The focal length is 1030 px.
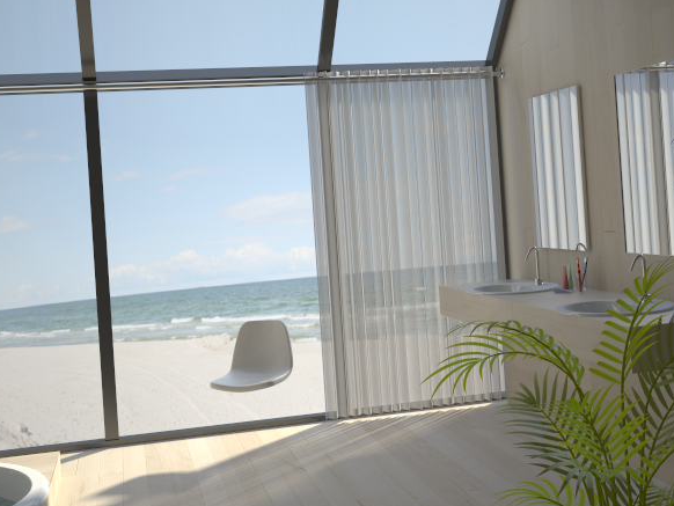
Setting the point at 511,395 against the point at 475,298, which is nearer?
the point at 475,298

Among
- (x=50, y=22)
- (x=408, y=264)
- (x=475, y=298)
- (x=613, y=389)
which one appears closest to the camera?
(x=613, y=389)

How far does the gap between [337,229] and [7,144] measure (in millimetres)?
10659

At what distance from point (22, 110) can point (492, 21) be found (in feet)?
24.2

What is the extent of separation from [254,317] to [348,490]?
11.8m

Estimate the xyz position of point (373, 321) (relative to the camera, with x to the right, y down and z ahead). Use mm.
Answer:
(222, 409, 6198)

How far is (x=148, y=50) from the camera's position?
52.7ft

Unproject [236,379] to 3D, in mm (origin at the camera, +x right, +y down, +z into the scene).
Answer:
(-545, 688, 5703)

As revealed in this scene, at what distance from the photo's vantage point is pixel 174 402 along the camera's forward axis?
16332 mm

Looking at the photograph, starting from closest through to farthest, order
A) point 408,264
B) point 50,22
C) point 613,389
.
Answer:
point 613,389
point 408,264
point 50,22

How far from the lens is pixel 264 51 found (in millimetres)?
16255

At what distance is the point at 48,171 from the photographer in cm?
1575

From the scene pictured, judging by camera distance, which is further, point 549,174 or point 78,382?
point 78,382

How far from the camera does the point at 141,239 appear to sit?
16.1 m

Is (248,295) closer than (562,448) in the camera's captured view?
No

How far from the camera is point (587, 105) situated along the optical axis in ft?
17.1

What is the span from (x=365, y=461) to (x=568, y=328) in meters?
1.41

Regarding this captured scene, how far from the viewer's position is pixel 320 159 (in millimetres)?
6095

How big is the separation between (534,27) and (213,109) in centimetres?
1093

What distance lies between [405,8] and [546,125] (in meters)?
11.0

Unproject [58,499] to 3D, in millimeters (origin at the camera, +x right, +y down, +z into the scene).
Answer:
(-1311, 1160, 4999)

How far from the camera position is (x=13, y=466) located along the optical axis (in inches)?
199

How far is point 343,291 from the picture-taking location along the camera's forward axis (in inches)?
244
